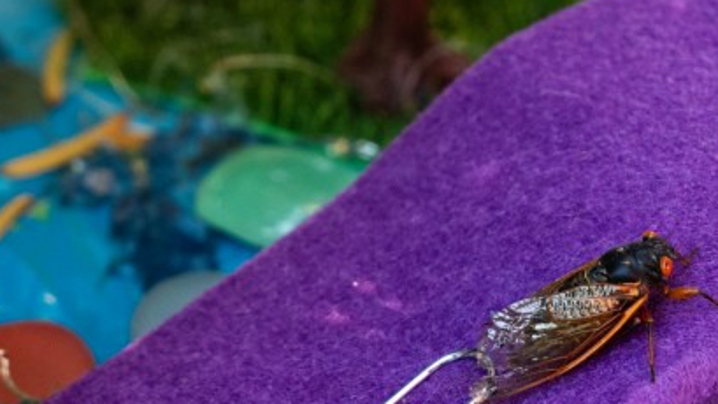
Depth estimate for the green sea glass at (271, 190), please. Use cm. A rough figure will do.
47 cm
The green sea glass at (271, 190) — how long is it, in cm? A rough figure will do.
3 cm
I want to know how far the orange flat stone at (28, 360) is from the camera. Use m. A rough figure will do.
0.42 m
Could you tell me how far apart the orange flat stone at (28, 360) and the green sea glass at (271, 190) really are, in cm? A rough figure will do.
8 cm
